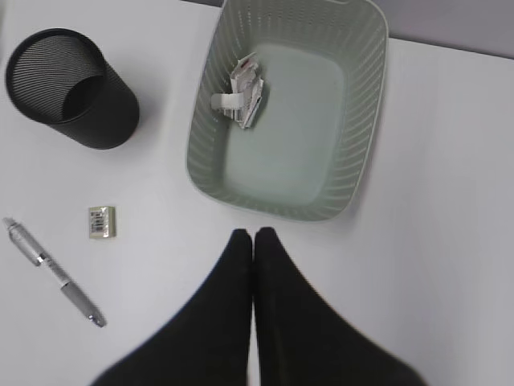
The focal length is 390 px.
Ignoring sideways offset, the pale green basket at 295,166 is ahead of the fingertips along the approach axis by 26.9 cm.
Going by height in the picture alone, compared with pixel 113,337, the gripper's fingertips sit higher.
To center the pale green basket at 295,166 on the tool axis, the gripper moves 4.6 cm right and 8.2 cm down.
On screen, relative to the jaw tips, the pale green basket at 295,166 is higher.
